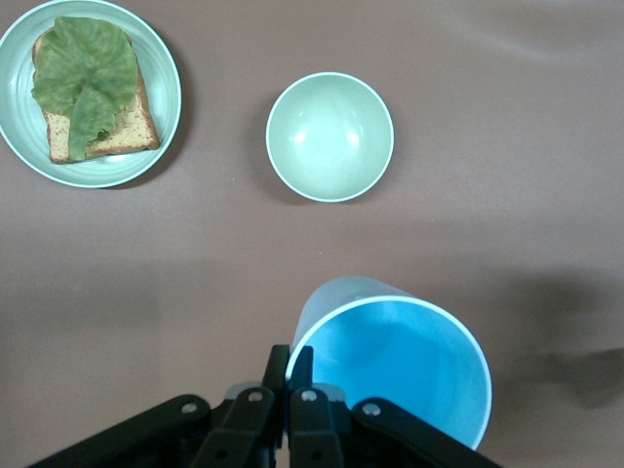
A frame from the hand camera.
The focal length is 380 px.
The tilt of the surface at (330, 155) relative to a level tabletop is 3°.
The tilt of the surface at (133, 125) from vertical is 89°.
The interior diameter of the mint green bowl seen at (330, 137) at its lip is 13 centimetres.
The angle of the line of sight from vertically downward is 6°.
